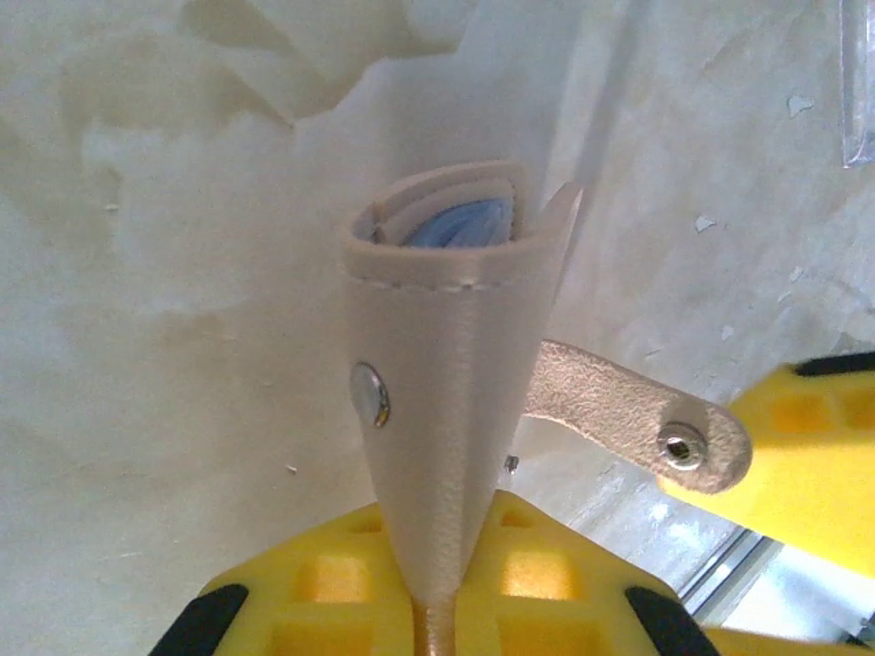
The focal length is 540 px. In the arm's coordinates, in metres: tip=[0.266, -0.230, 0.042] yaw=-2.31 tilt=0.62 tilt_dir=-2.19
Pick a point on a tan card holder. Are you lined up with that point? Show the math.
Tan card holder: at (451, 343)
Where the gripper would land if lowered straight down: (352, 448)
Error right in the picture ≈ -0.013 m (measured parallel to the ground, though from here the point appears right of the landing spot)
Error up in the picture ≈ 0.046 m
Picture right, in the arm's axes = (cos(yaw), sin(yaw)) = (cos(-2.31), sin(-2.31)) = (-0.674, -0.739)
Picture up, in the arm's axes = (-sin(yaw), cos(yaw)) = (0.739, -0.674)
Move = error right × picture right + error up × picture up = -0.013 × (-0.674, -0.739) + 0.046 × (0.739, -0.674) = (0.043, -0.021) m
New position = tip + move = (0.266, -0.230) + (0.043, -0.021) = (0.309, -0.251) m
Distance to move = √(0.043² + (-0.021)²) = 0.048 m
Lined up (within 0.02 m)? 0.048 ≥ 0.02, so no
